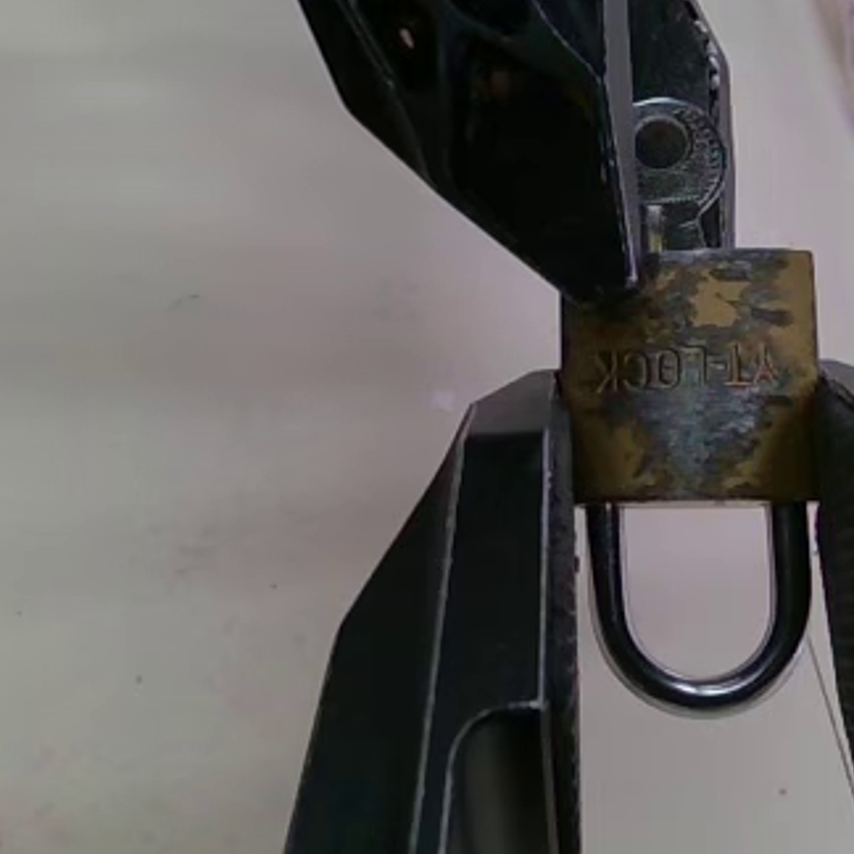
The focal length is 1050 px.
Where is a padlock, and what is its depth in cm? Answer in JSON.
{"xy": [689, 378], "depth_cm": 9.5}
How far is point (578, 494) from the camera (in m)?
0.095
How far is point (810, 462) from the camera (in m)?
0.093
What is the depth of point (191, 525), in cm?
19.4
